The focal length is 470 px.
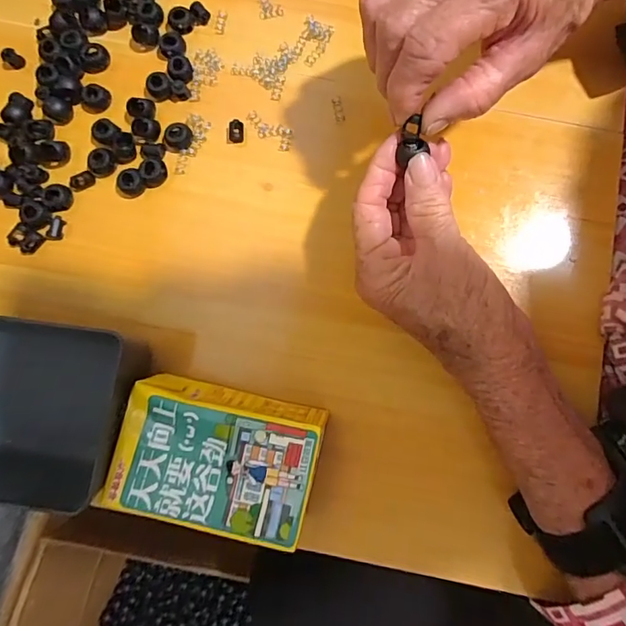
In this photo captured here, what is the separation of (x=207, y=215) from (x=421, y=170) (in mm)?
153

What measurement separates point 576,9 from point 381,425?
24.9cm

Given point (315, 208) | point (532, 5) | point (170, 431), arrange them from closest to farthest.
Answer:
point (532, 5) < point (170, 431) < point (315, 208)

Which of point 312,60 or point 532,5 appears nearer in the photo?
point 532,5

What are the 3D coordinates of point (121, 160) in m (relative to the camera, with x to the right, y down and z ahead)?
(-0.128, -0.107, 0.320)

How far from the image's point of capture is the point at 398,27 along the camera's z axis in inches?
7.30

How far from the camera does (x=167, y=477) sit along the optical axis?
27.6 cm

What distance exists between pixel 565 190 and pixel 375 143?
0.135 meters

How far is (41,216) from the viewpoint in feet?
1.049

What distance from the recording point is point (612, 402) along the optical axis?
25.3 centimetres

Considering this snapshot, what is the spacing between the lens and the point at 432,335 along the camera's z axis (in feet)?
0.741

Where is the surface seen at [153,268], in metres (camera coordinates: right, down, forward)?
(-0.103, -0.033, 0.320)

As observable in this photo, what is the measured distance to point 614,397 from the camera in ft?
0.833

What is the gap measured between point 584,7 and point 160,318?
0.984 feet

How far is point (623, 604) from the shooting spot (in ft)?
0.736

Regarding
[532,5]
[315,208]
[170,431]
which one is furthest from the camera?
[315,208]

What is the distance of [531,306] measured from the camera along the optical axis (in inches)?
11.51

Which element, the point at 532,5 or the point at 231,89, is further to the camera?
the point at 231,89

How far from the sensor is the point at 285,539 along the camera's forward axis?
26.5cm

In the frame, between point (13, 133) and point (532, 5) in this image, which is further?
point (13, 133)

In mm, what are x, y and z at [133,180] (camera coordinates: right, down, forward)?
(-117, -91, 313)

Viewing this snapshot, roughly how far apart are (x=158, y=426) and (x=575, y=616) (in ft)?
0.752

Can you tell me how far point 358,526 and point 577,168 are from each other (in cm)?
26.9
